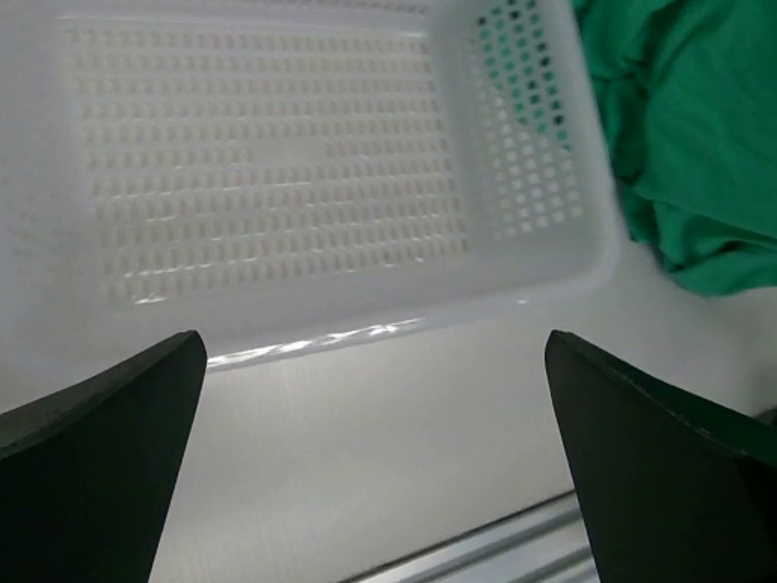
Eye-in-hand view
1. If the white basket at (270, 127) were slid straight up to the top edge of the photo, would it still be in the right half? Answer in JSON.
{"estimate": "no"}
2. Gust hitting the white basket at (270, 127) on its centre-facing side: would it move left or right in the photo? Answer in JSON.
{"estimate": "left"}
